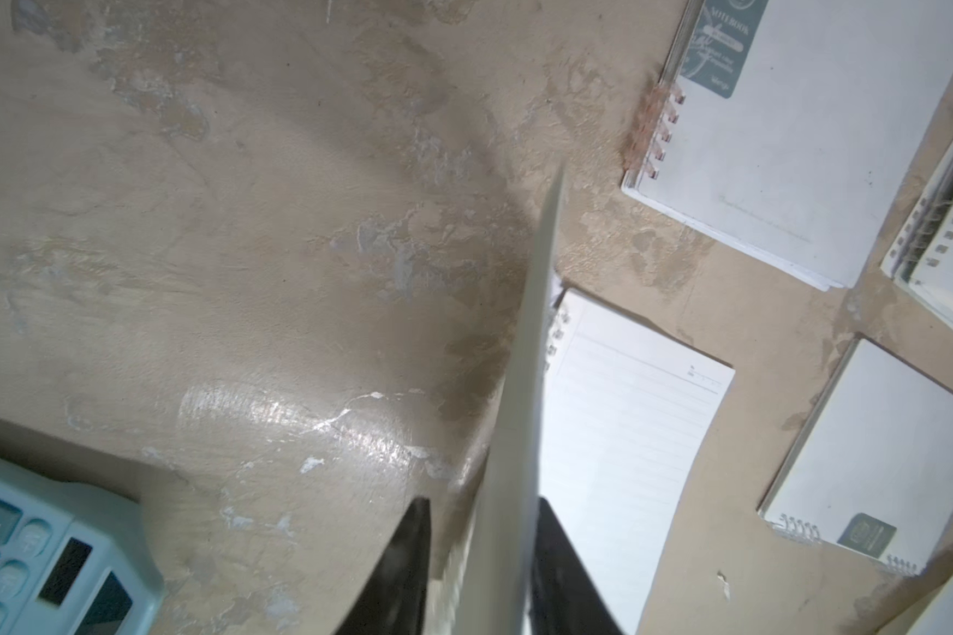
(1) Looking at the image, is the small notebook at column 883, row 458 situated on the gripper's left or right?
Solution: right
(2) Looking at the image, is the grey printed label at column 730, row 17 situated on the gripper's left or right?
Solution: right
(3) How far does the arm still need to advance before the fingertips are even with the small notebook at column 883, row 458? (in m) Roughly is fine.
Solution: 0.16
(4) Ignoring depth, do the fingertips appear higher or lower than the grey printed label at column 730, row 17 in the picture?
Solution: lower
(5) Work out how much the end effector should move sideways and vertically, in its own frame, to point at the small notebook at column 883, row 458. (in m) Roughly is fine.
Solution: right by 0.34, down by 0.16
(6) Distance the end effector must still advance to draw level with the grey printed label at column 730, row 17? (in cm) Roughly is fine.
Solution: 17
